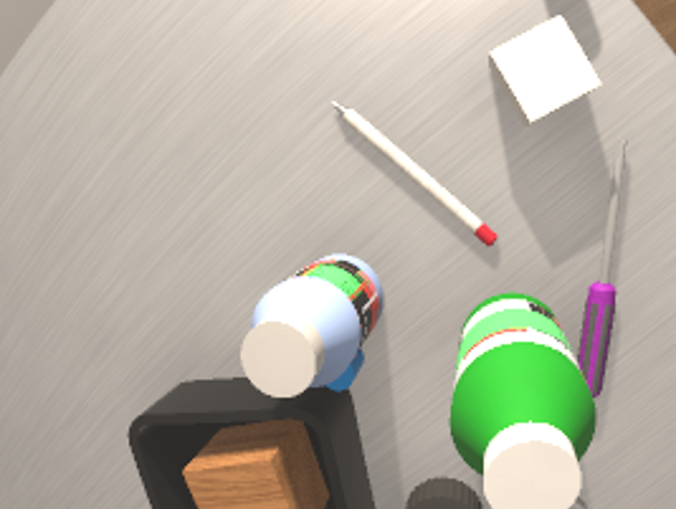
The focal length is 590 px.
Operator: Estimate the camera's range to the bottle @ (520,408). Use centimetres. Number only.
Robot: 17.7
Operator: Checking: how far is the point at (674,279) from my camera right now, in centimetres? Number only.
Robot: 27.0
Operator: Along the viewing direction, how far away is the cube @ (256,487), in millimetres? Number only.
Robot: 282
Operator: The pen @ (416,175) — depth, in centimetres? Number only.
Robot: 28.8
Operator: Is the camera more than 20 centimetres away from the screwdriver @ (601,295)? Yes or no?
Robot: Yes
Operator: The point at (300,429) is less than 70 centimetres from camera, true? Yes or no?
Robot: Yes
